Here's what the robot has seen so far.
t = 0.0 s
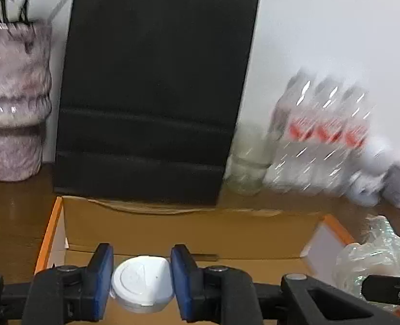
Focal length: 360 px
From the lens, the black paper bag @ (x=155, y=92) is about 0.492 metres away.
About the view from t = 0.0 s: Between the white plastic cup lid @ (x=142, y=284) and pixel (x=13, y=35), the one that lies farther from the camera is pixel (x=13, y=35).
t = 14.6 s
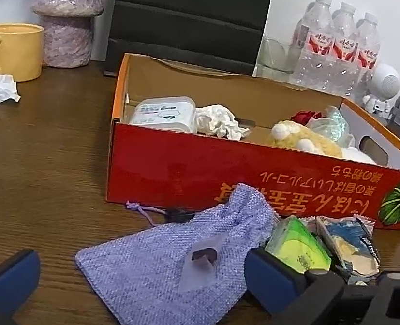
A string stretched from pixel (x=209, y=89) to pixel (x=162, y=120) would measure 0.174 metres.
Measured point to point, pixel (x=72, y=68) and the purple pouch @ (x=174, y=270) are 0.479 metres apart.
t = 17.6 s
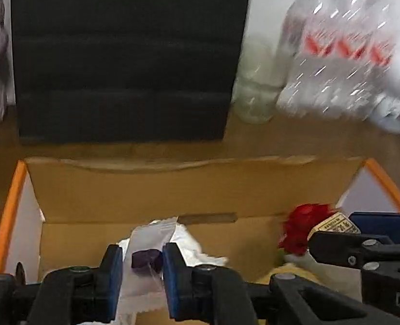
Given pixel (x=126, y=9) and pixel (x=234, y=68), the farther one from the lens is pixel (x=234, y=68).
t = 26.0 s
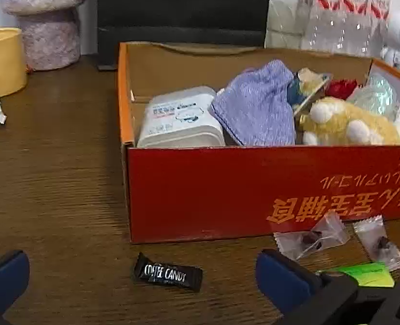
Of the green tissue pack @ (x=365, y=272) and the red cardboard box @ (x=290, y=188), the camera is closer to the green tissue pack.
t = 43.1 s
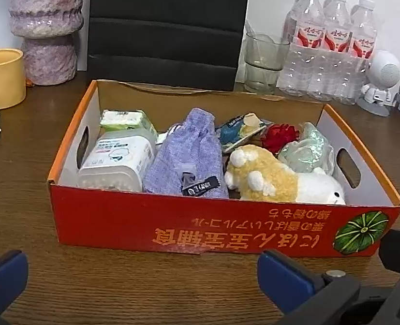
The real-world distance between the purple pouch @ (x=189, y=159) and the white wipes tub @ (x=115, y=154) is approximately 0.085 metres.
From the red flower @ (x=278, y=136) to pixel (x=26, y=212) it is 0.312 metres.
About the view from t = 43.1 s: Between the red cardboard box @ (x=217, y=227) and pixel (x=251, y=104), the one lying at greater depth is pixel (x=251, y=104).
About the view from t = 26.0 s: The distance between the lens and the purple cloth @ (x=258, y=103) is 0.328 metres.
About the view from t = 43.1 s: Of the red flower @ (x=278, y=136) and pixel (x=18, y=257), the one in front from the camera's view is pixel (x=18, y=257).
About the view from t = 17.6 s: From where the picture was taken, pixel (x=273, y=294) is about 0.095 metres away.
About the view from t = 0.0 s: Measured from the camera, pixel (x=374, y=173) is 0.687 metres away.
